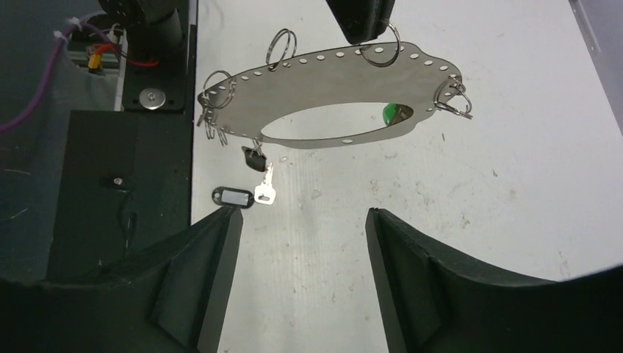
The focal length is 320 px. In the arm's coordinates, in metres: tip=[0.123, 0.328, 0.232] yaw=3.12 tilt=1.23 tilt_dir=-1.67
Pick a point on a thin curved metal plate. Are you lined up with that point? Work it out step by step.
Thin curved metal plate: at (336, 80)
Where the gripper would land if lowered straight down: (265, 260)
Offset right in the picture ≈ 0.015 m
Offset up in the picture ≈ 0.068 m
Picture right, in the arm's axes = (cos(yaw), sin(yaw)) = (cos(3.12), sin(3.12)) = (-1.000, 0.022)
Picture up, in the arm's axes = (-sin(yaw), cos(yaw)) = (-0.022, -1.000)
Move = offset right · picture right + offset up · picture up = 0.015 · (-1.000, 0.022) + 0.068 · (-0.022, -1.000) = (-0.016, -0.068) m
New position = tip + move = (0.123, 0.328) + (-0.016, -0.068) = (0.107, 0.260) m
Distance to move = √((-0.016)² + (-0.068)²) = 0.070 m
Lined up (within 0.02 m)? 0.070 ≥ 0.02, so no
